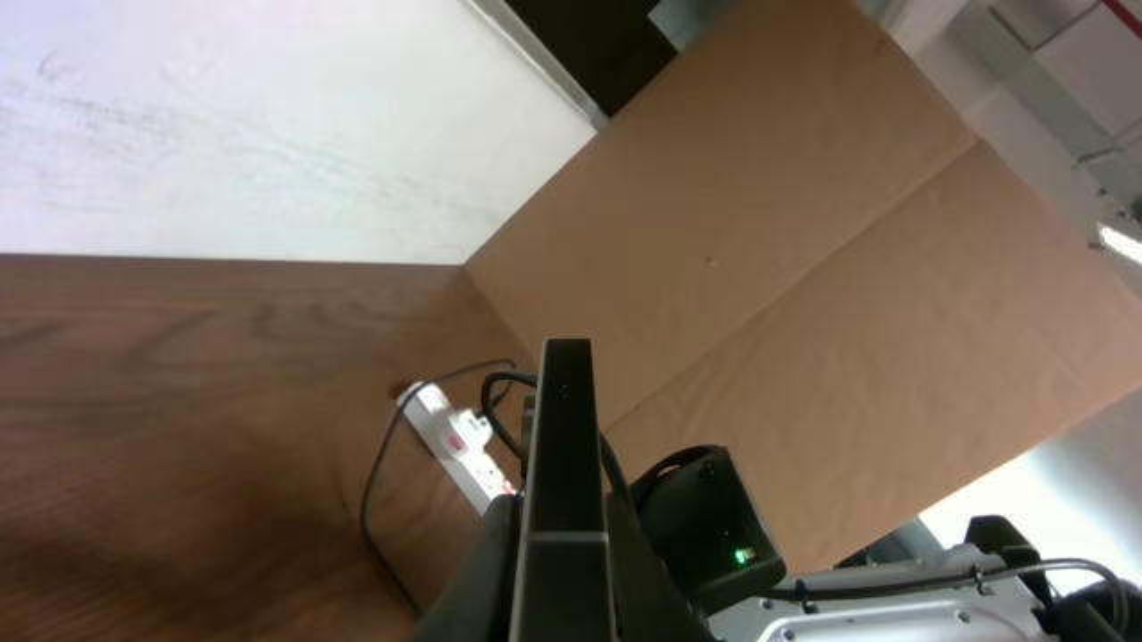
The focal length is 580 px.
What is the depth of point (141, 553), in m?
0.361
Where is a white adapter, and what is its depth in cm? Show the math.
Pixel: (454, 430)
Endpoints: (437, 459), (485, 422)
Apparent size = sqrt((485 - 437)^2 + (459 - 422)^2) = 61 px
Actual size: about 6.8 cm
Depth = focal length * actual size / apparent size = 580 * 6.8 / 61 = 64.7 cm
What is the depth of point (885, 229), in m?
0.873
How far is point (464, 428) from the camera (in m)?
0.647
